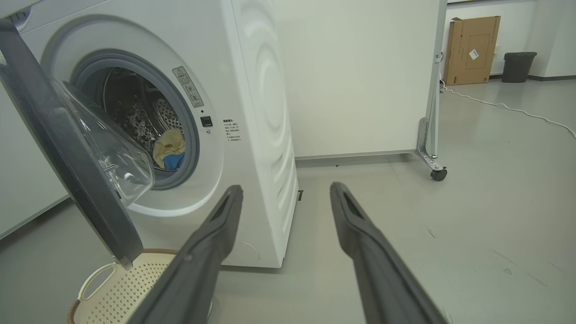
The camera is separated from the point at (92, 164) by 25.7 cm.
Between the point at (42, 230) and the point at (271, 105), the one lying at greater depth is the point at (42, 230).
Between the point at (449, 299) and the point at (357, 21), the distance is 95.8 cm.
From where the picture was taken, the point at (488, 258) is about 58.9 cm away.
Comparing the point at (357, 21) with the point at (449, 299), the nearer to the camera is the point at (449, 299).
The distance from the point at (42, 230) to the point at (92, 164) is 128.3 cm.
